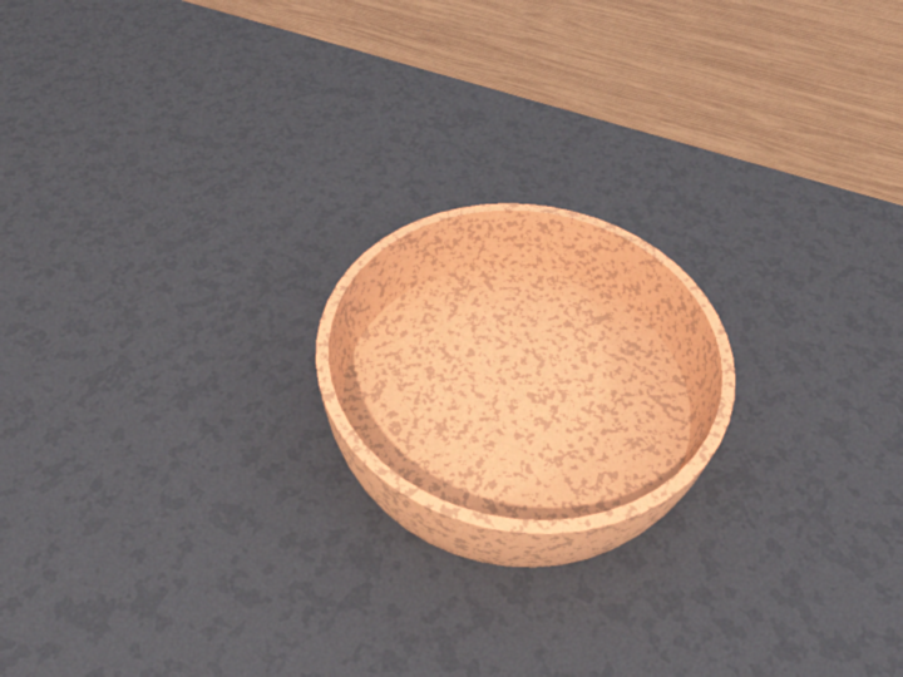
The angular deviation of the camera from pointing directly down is 39 deg.
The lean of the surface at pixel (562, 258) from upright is 8 deg.
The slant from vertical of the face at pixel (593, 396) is 90 deg.
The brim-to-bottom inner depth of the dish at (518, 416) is 1.2 inches.
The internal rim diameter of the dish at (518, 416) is 5.5 inches.
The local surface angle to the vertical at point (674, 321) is 5 deg.
